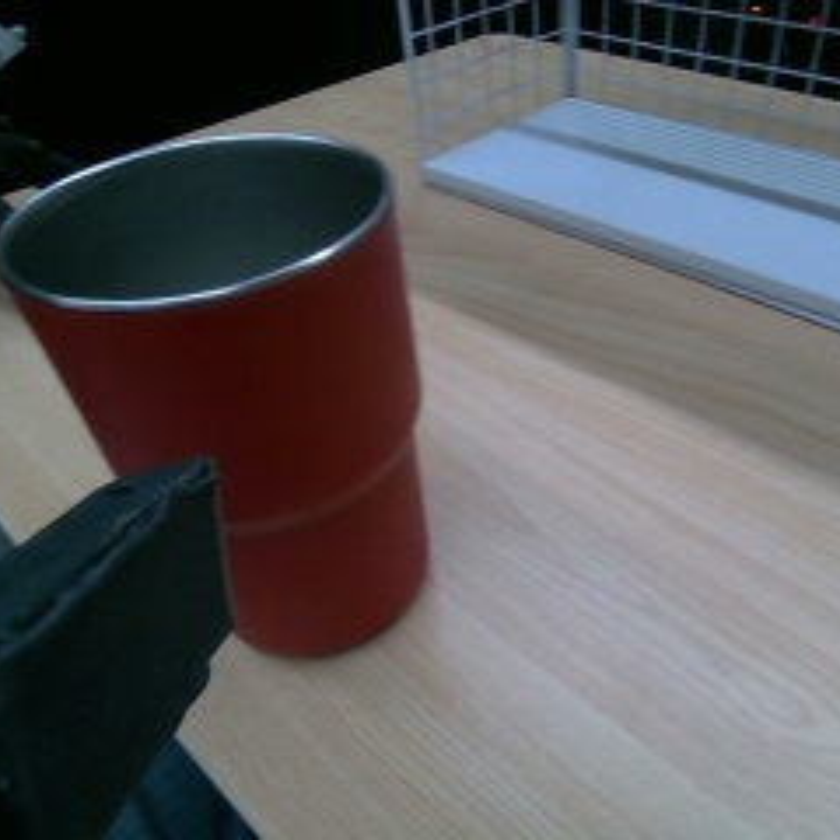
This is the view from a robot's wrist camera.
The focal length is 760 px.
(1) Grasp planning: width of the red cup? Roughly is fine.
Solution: around 0.08 meters
